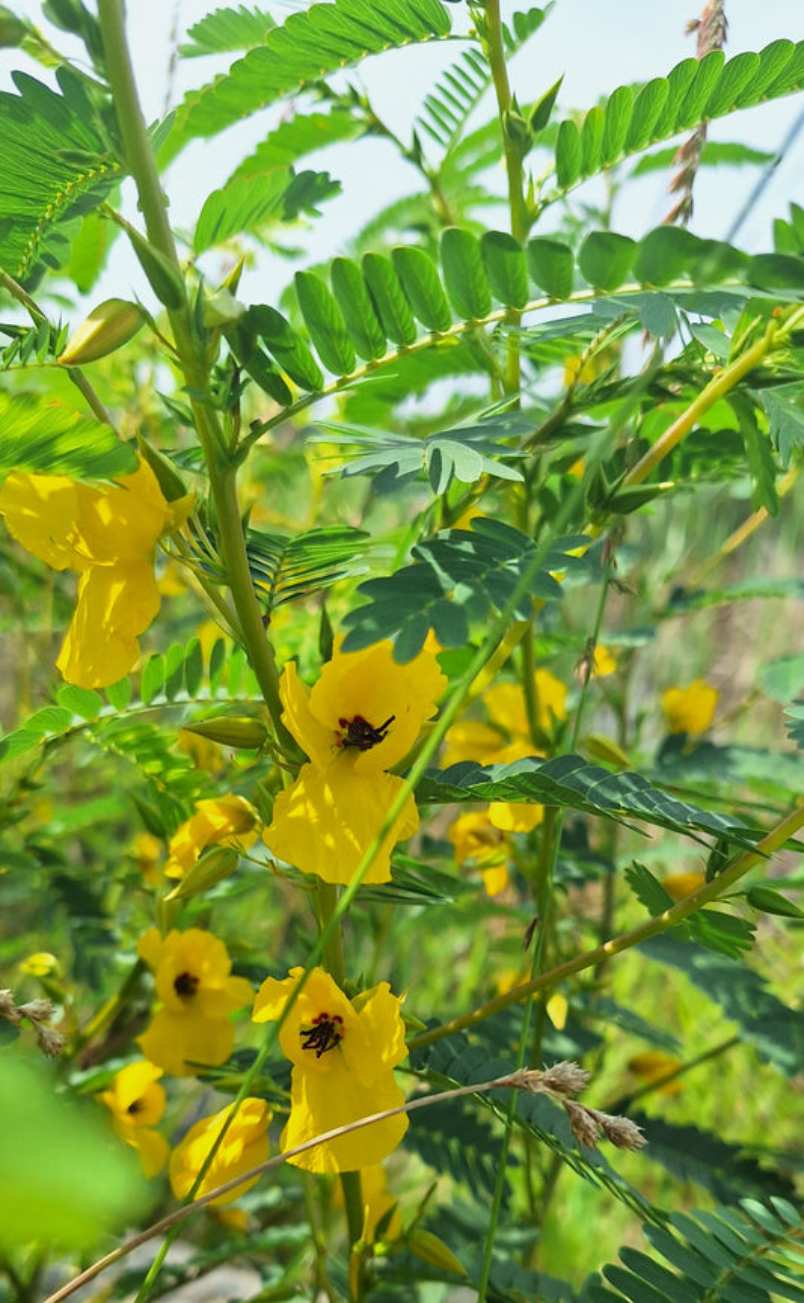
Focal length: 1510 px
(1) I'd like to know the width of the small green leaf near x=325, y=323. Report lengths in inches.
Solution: 0.2 inches
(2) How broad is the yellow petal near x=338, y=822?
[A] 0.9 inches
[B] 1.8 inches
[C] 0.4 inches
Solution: [A] 0.9 inches
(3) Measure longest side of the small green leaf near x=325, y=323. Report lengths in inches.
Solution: 0.7 inches
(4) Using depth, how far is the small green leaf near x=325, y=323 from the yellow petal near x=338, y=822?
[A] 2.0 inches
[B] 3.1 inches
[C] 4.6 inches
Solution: [B] 3.1 inches
